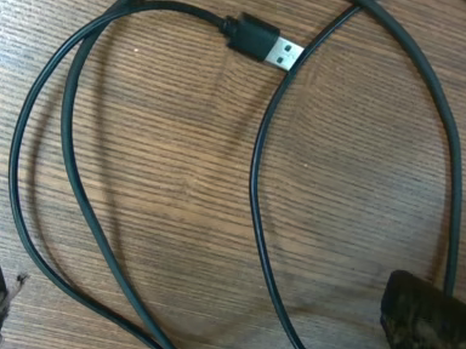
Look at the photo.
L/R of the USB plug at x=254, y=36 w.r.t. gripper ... Right.
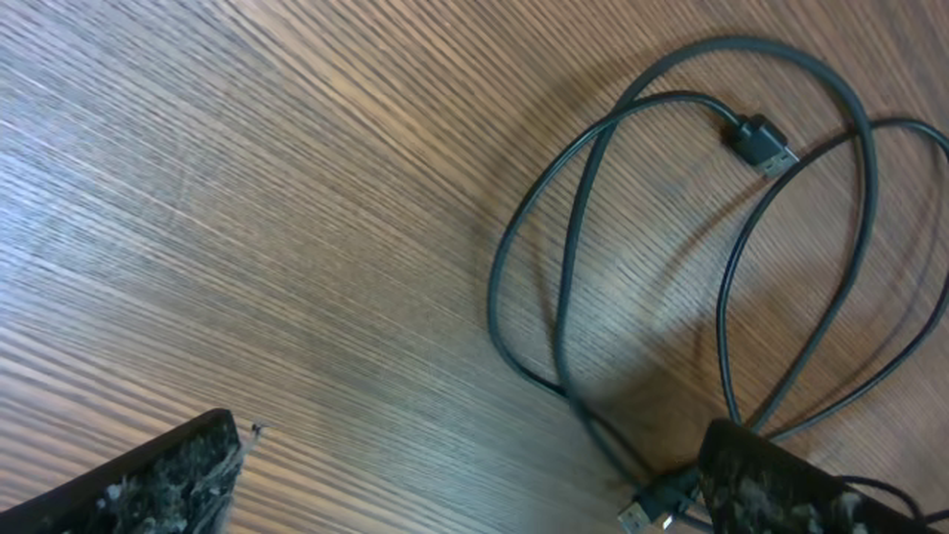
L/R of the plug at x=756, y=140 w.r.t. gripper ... Right.
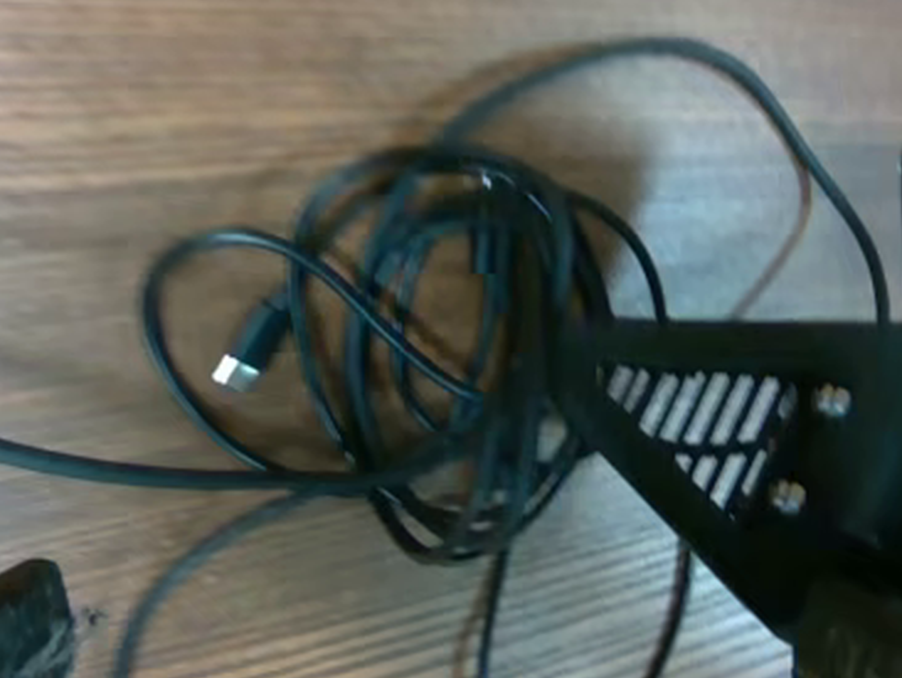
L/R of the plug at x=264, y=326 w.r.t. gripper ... Left.
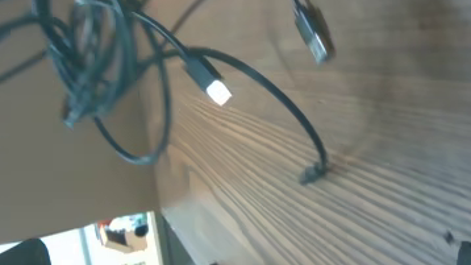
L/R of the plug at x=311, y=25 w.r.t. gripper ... Right.
